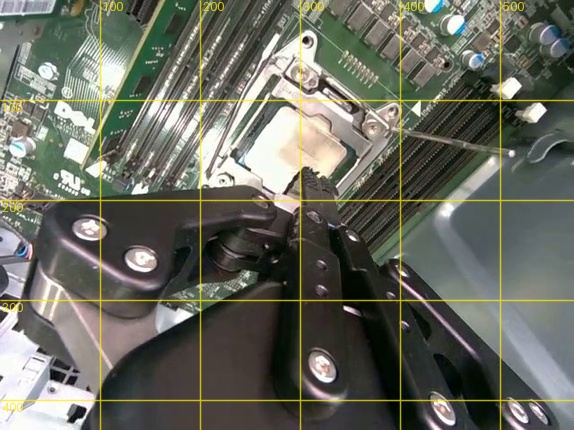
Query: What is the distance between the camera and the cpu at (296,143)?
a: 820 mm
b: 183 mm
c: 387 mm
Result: b
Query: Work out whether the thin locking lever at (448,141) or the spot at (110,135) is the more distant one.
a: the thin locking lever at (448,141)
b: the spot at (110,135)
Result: a
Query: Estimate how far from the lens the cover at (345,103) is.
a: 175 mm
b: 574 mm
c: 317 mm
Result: a
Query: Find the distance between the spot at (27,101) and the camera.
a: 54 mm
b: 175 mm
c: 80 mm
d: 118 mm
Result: b
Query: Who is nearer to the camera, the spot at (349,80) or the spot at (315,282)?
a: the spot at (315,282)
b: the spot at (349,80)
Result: a
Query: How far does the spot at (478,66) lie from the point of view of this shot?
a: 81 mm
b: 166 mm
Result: b
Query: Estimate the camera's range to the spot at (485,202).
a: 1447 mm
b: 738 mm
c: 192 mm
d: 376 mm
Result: c
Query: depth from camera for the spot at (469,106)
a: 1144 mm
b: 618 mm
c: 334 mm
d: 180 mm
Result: d
